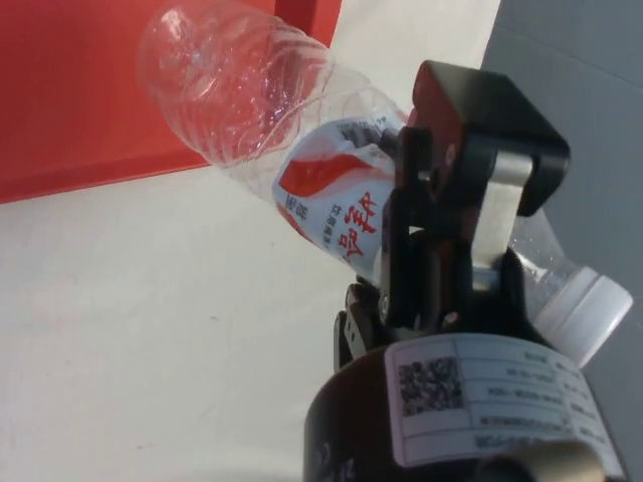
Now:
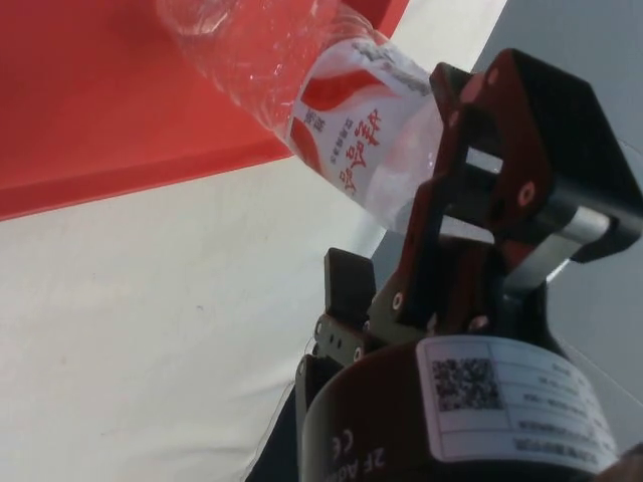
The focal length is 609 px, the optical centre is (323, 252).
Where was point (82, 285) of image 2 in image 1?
[65, 288]
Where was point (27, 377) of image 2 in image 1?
[32, 379]
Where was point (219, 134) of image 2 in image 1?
[171, 135]
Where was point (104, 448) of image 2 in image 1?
[145, 463]
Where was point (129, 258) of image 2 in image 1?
[109, 263]
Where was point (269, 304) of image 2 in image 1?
[302, 321]
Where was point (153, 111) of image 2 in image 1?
[85, 113]
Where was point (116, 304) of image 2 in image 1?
[109, 310]
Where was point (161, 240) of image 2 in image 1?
[141, 245]
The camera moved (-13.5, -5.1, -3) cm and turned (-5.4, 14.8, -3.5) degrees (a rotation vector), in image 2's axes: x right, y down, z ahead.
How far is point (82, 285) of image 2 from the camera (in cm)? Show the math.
Same point in image 1: (65, 288)
Lens distortion: small
Corrected for the turn = (65, 288) rotated by (5.4, -14.8, 3.5) degrees = (-149, 208)
Shift in x = -149 - 82 = -231 px
Pixels from centre = -149 - 323 = -472 px
Depth = (focal length · move right - pixels from centre · move ahead) / shift = (609 · (-13.5) - (-472) · (-3)) / (-231) = (-8221.5 - 1416) / (-231) = -9637.5 / (-231) = 41.7 cm
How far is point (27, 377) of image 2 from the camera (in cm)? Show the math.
Same point in image 1: (32, 379)
Lens distortion: small
Corrected for the turn = (32, 379) rotated by (5.4, -14.8, 3.5) degrees = (-194, 311)
Shift in x = -194 - 27 = -221 px
Pixels from centre = -194 - 323 = -517 px
Depth = (focal length · move right - pixels from centre · move ahead) / shift = (609 · (-13.5) - (-517) · (-3)) / (-221) = (-8221.5 - 1551) / (-221) = -9772.5 / (-221) = 44.2 cm
